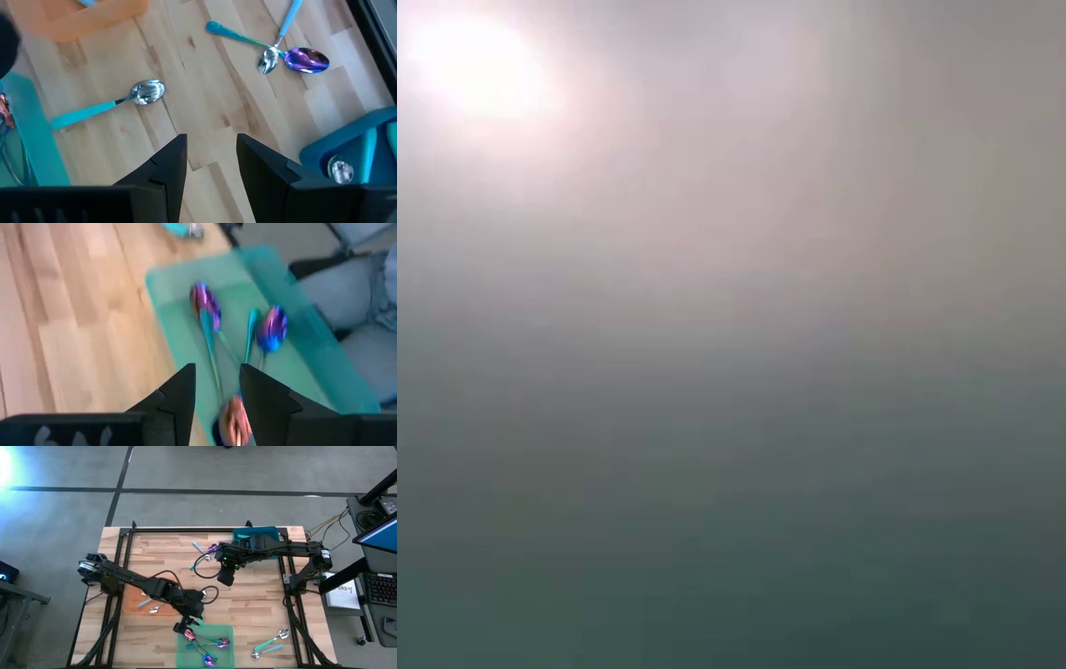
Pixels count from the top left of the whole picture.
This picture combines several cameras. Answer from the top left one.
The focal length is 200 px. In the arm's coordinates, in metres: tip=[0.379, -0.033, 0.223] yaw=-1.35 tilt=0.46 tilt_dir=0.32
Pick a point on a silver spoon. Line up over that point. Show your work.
Silver spoon: pixel (338, 170)
Spot straight below the gripper: (211, 135)
Offset right in the image ≈ 0.196 m
Offset up in the image ≈ -0.054 m
Image right, in the arm's axes = (cos(yaw), sin(yaw)) = (cos(-1.35), sin(-1.35)) = (0.219, -0.976)
Image up, in the arm's axes = (-sin(yaw), cos(yaw)) = (0.976, 0.219)
Move = offset right × image right + offset up × image up = 0.196 × (0.219, -0.976) + (-0.054) × (0.976, 0.219) = (-0.010, -0.203) m
Goal = tip + move = (0.379, -0.033) + (-0.010, -0.203) = (0.369, -0.236) m
Distance to move = √((-0.010)² + (-0.203)²) = 0.203 m
Lined up before moving (within 0.02 m)? 0.203 ≥ 0.02, so no
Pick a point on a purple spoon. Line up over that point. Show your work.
Purple spoon: pixel (306, 60)
Spot straight below the gripper: (211, 135)
Offset right in the image ≈ 0.153 m
Offset up in the image ≈ 0.118 m
Image right, in the arm's axes = (cos(yaw), sin(yaw)) = (cos(-1.35), sin(-1.35)) = (0.219, -0.976)
Image up, in the arm's axes = (-sin(yaw), cos(yaw)) = (0.976, 0.219)
Move = offset right × image right + offset up × image up = 0.153 × (0.219, -0.976) + 0.118 × (0.976, 0.219) = (0.149, -0.123) m
Goal = tip + move = (0.379, -0.033) + (0.149, -0.123) = (0.528, -0.156) m
Distance to move = √(0.149² + (-0.123)²) = 0.193 m
Lined up before moving (within 0.02 m)? 0.193 ≥ 0.02, so no
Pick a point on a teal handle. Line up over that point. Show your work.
Teal handle: pixel (88, 114)
Spot straight below the gripper: (211, 135)
Offset right in the image ≈ -0.197 m
Offset up in the image ≈ 0.033 m
Image right, in the arm's axes = (cos(yaw), sin(yaw)) = (cos(-1.35), sin(-1.35)) = (0.219, -0.976)
Image up, in the arm's axes = (-sin(yaw), cos(yaw)) = (0.976, 0.219)
Move = offset right × image right + offset up × image up = -0.197 × (0.219, -0.976) + 0.033 × (0.976, 0.219) = (-0.011, 0.199) m
Goal = tip + move = (0.379, -0.033) + (-0.011, 0.199) = (0.368, 0.166) m
Distance to move = √((-0.011)² + 0.199²) = 0.199 m
Lined up before moving (within 0.02 m)? 0.199 ≥ 0.02, so no
